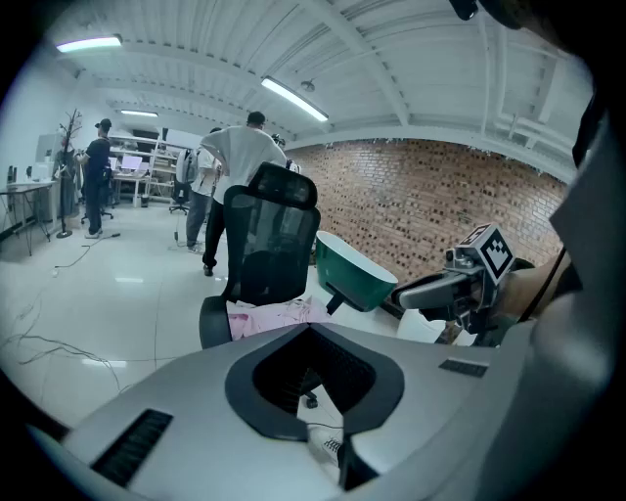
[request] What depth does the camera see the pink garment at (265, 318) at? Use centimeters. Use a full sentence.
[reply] Along the camera's viewing axis, the pink garment at (265, 318) is 59.2 centimetres out.
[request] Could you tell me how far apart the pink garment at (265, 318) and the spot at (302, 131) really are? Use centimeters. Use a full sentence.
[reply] The distance from the pink garment at (265, 318) to the spot at (302, 131) is 475.3 centimetres.
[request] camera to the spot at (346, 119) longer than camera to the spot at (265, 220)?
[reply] yes
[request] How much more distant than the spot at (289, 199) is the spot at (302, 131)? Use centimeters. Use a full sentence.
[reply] The additional distance from the camera to the spot at (302, 131), beyond the spot at (289, 199), is 290.5 centimetres.
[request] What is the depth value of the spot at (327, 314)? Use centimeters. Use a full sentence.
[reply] The camera depth at the spot at (327, 314) is 70.2 centimetres.
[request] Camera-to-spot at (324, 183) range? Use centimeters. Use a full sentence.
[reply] The camera depth at the spot at (324, 183) is 297.8 centimetres.
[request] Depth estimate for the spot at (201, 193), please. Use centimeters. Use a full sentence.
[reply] Looking through the camera, the spot at (201, 193) is about 147.7 centimetres away.
